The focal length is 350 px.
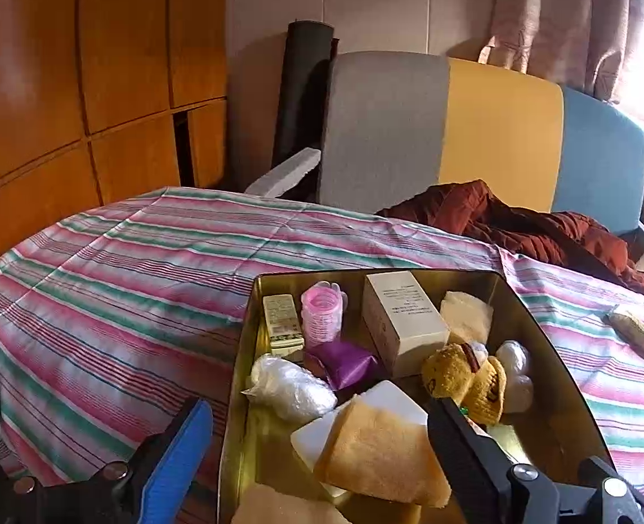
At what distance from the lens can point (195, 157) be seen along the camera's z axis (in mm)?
1178

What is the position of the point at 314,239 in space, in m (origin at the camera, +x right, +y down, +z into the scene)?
(-0.011, -0.034, 0.529)

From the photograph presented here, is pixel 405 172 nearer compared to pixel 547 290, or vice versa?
pixel 547 290

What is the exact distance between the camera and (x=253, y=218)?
59.4 centimetres

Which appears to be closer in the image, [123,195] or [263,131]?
[123,195]

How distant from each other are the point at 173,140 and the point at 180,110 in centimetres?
11.6

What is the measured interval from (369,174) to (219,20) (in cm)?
93.0

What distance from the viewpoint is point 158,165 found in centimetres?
104.2

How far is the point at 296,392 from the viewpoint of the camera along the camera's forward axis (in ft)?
0.814

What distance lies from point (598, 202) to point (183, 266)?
3.834 ft

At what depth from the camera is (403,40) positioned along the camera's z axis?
108.3 centimetres

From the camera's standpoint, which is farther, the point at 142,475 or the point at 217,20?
the point at 217,20

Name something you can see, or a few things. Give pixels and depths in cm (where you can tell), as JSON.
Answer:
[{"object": "wrapped snack bar", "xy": [634, 329]}, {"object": "pink roller", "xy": [324, 307], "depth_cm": 29.6}, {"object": "plush toy", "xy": [468, 383], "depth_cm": 24.5}, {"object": "gold metal tin", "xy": [242, 420]}, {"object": "purple wrapper", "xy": [347, 366], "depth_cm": 27.9}, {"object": "white box", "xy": [403, 321], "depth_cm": 29.3}]

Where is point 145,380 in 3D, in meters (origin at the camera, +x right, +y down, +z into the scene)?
(-0.172, 0.110, 0.290)

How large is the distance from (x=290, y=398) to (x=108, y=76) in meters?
0.982

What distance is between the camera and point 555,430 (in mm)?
232

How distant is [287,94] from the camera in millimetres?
1130

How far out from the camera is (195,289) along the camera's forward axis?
1.384ft
